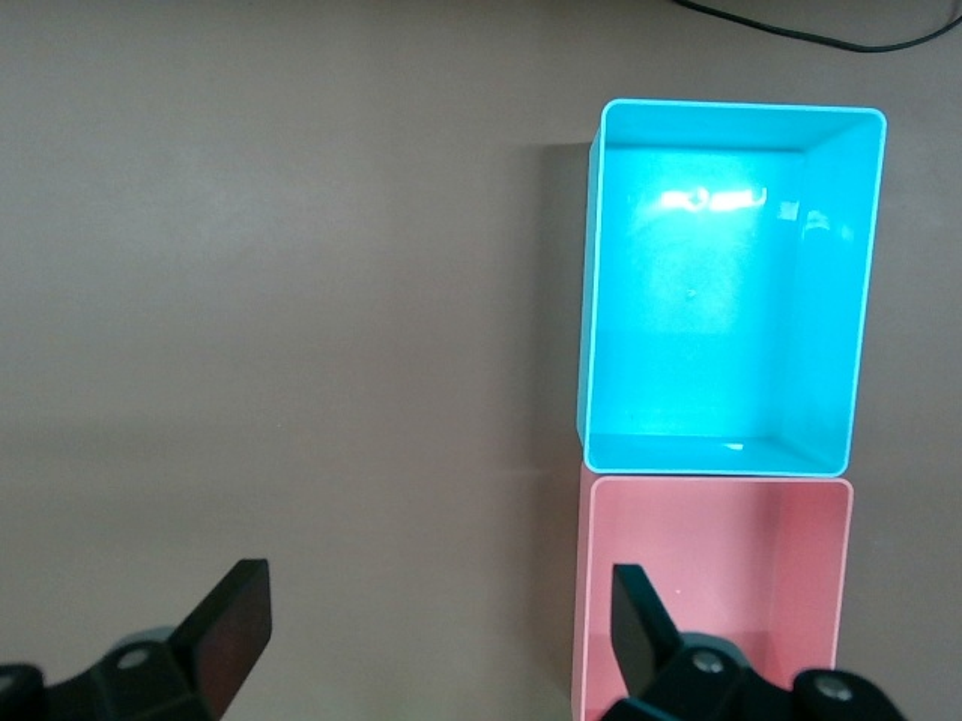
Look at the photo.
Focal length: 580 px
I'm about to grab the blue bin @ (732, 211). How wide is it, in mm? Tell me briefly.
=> Edge to edge, the blue bin @ (732, 211) spans 243 millimeters.
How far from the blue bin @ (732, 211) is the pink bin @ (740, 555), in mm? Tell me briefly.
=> The distance of the pink bin @ (740, 555) from the blue bin @ (732, 211) is about 368 millimeters.
